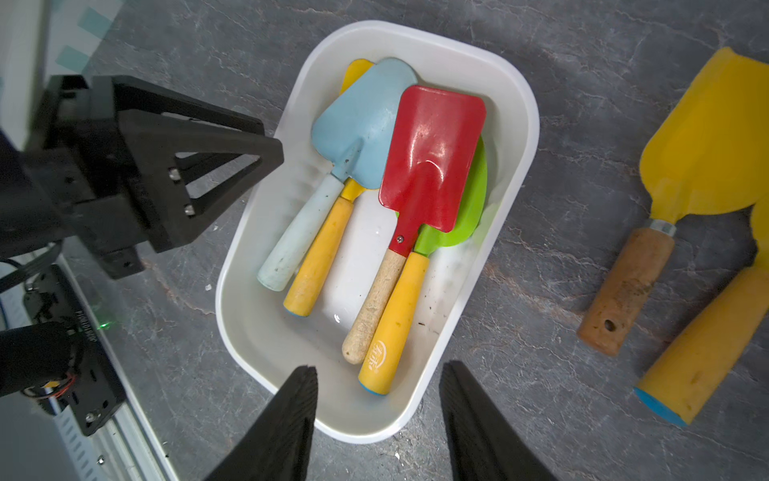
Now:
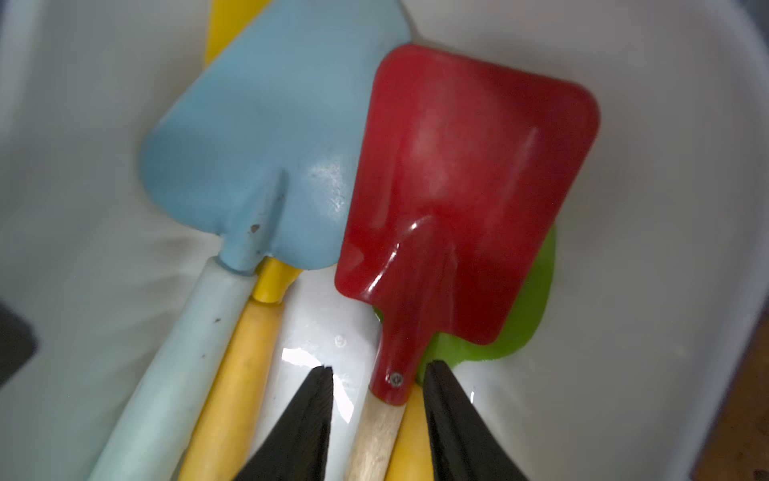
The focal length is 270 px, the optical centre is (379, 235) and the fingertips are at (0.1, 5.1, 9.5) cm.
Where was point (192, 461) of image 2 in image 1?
[305, 263]
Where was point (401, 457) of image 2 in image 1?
[397, 282]
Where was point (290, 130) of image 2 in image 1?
[366, 120]
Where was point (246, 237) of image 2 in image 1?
[343, 164]
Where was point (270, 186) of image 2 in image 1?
[355, 144]
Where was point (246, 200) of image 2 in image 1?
[345, 149]
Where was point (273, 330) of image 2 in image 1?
[347, 212]
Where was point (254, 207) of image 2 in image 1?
[348, 152]
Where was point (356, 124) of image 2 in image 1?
[392, 119]
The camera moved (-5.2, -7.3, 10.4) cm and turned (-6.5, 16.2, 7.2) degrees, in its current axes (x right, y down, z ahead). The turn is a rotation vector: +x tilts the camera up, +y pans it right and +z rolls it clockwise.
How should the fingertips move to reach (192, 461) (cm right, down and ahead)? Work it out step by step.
Match in image 1: (305, 263)
Lens distortion: small
Corrected for the turn = (305, 263) rotated by (6.5, -16.2, -7.2) degrees = (217, 249)
Shift in y = 249 - 461 = -212 px
Pixels from centre = 249 - 235 = 14 px
Depth = (focal length × move down - pixels from centre × move ahead) / shift = (270 × (-7.3) - 14 × 10.4) / (-212) = (-1971 - 145.6) / (-212) = -2116.6 / (-212) = 10.0 cm
Right of the camera ≈ -7.0 cm
Down from the camera ≈ 7.9 cm
Offset = (right, down, depth) - fingertips = (-7.0, 7.9, 10.0) - (0.1, 5.1, 9.5) = (-7.1, 2.8, 0.5) cm
Is that point where the fingertips would close? no
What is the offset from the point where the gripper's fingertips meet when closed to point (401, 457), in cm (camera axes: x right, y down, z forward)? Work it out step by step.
Match in image 1: (397, 282)
Lens distortion: small
Corrected for the turn = (397, 282) rotated by (6.5, -16.2, -7.2) degrees = (324, 254)
Shift in y = 254 - 457 = -203 px
Pixels from centre = 254 - 235 = 19 px
Depth = (focal length × move down - pixels from centre × move ahead) / shift = (270 × (-7.3) - 19 × 10.4) / (-203) = (-1971 - 197.6) / (-203) = -2168.6 / (-203) = 10.7 cm
Right of the camera ≈ 0.9 cm
Down from the camera ≈ 8.2 cm
Offset = (right, down, depth) - fingertips = (0.9, 8.2, 10.7) - (0.1, 5.1, 9.5) = (0.8, 3.1, 1.2) cm
Is that point where the fingertips would close? no
